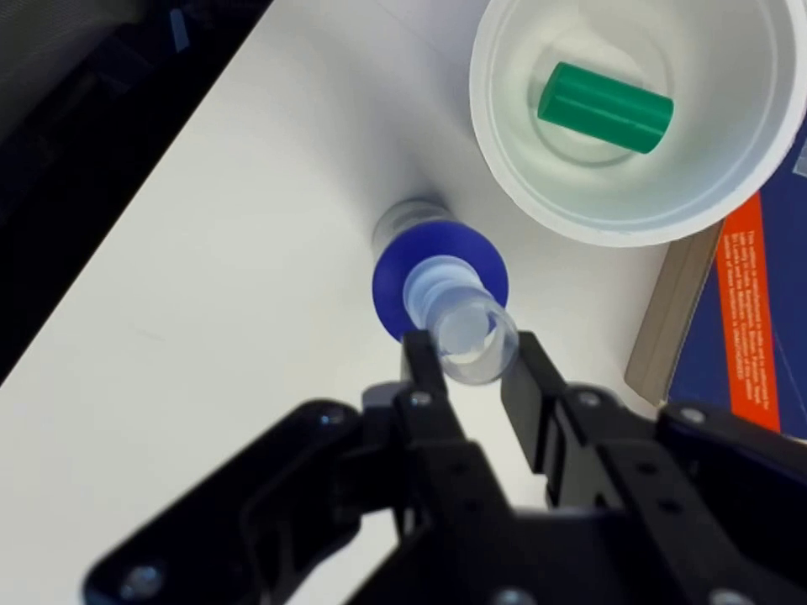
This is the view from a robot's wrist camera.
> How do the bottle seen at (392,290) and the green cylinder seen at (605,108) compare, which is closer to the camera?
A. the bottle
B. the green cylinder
A. the bottle
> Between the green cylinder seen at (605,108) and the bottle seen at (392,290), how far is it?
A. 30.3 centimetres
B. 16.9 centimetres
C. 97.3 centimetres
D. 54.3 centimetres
B. 16.9 centimetres
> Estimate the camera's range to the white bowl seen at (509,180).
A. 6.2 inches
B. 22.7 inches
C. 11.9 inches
C. 11.9 inches
